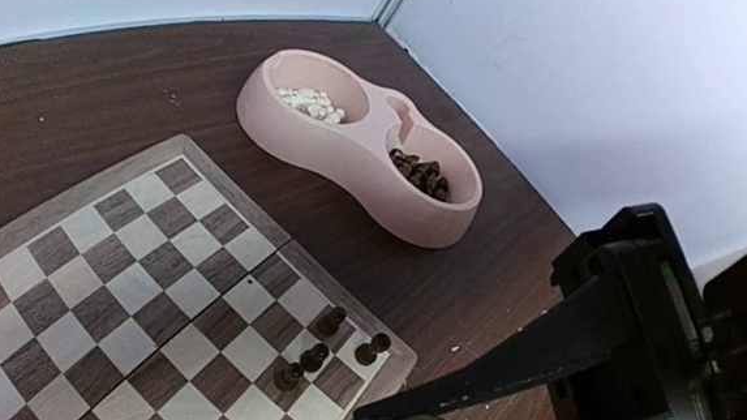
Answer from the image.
### In this picture, how far from the camera is the pink bowl?
A: 175 cm
B: 350 cm
C: 44 cm
D: 88 cm
C

### The pink bowl — how long is it?
A: 7 cm
B: 29 cm
C: 14 cm
B

